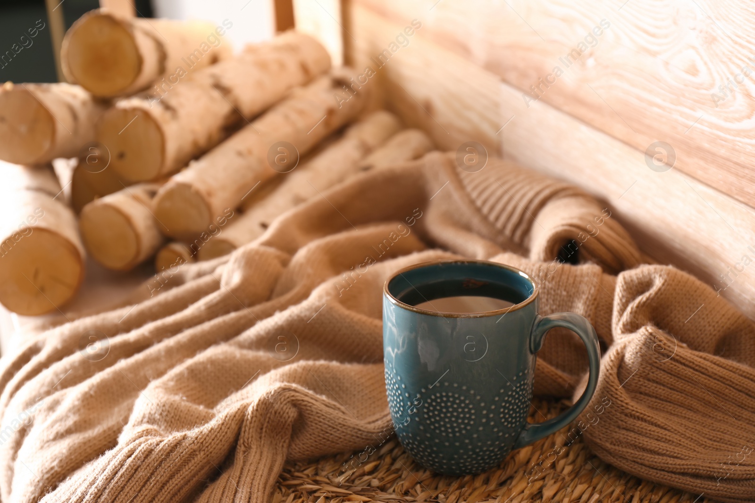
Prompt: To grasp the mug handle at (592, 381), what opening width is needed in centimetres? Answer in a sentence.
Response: From the image, the width of the mug handle at (592, 381) is estimated at 4.0 centimetres.

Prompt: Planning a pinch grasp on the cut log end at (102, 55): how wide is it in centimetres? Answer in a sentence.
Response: For the cut log end at (102, 55), the width is 7.3 centimetres.

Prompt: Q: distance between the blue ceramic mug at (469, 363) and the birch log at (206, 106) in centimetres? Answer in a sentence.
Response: From the blue ceramic mug at (469, 363) to the birch log at (206, 106) it is 52.9 centimetres.

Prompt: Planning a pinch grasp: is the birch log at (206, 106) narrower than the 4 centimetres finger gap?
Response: no

